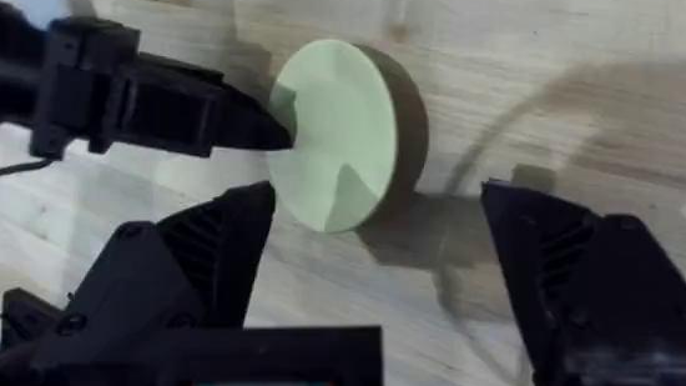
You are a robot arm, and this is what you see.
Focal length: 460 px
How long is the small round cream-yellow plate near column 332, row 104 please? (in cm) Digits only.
12

